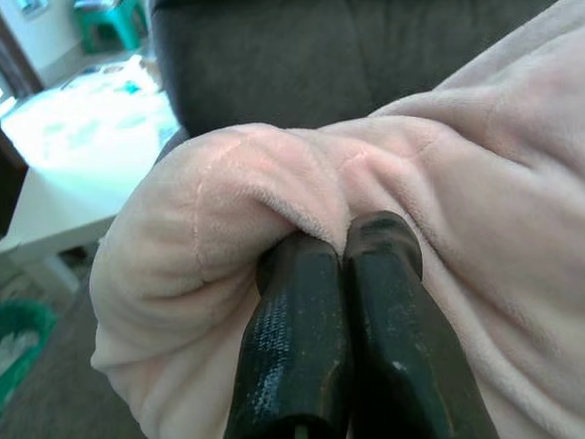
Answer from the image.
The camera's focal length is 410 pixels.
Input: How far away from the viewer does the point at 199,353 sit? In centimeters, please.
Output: 10.9 centimeters.
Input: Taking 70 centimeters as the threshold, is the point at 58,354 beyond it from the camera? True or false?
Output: False.
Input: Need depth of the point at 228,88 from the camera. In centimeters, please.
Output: 54.7 centimeters.
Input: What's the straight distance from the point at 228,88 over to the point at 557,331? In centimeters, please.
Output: 52.3 centimeters.
